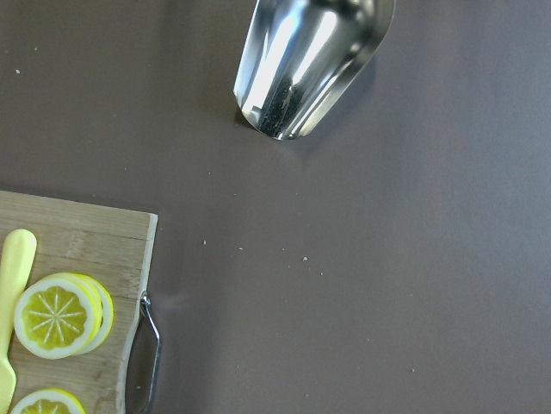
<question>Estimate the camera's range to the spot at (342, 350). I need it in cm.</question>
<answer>around 31.6 cm</answer>
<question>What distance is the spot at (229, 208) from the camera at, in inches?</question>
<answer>around 12.6 in</answer>
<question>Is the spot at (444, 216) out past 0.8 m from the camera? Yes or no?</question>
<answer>no</answer>
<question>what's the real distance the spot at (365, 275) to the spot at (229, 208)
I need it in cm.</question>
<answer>around 12.2 cm</answer>
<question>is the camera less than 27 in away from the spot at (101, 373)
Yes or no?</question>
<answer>yes</answer>
